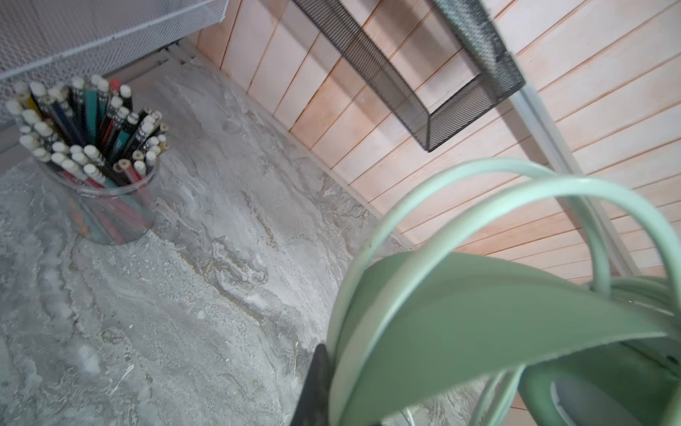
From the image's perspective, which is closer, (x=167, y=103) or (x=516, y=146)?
(x=167, y=103)

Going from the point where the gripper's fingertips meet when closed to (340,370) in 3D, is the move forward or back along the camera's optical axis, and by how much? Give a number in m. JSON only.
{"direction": "back", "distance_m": 0.030}

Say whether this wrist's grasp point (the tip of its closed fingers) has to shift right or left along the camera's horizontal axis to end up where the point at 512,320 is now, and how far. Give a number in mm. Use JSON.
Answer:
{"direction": "right", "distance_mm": 47}

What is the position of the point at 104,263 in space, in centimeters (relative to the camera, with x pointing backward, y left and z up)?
(-29.8, 28.6, -5.2)

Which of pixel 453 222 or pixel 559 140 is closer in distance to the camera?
pixel 453 222

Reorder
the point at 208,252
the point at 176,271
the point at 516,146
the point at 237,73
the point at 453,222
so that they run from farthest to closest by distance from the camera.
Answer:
the point at 237,73, the point at 516,146, the point at 208,252, the point at 176,271, the point at 453,222

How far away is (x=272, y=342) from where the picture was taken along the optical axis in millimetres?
384

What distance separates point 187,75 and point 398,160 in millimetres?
466

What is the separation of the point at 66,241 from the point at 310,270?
0.34 m

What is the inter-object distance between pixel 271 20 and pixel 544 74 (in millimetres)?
474

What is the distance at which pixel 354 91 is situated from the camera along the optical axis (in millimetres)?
484

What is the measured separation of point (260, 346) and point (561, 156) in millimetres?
590

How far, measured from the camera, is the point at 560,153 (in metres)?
0.41

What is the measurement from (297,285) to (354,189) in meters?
0.31

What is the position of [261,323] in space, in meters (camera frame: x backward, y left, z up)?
(-0.384, 0.115, -0.157)

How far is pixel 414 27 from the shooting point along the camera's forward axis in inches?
15.30

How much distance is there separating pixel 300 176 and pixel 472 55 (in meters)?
0.36

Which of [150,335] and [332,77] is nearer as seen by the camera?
[150,335]

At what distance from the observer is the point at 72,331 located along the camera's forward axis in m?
0.26

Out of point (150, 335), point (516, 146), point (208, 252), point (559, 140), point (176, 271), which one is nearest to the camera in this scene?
point (150, 335)

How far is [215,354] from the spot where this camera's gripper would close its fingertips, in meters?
0.32

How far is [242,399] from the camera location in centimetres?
33.5

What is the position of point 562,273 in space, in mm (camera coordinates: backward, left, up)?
(-666, -641, -142)

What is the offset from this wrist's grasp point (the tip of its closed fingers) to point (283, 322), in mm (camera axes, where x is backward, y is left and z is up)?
(-312, 84, -112)

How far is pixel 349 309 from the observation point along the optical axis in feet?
0.29

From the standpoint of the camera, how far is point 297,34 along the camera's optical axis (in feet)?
1.45

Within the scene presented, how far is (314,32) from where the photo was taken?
1.418 feet
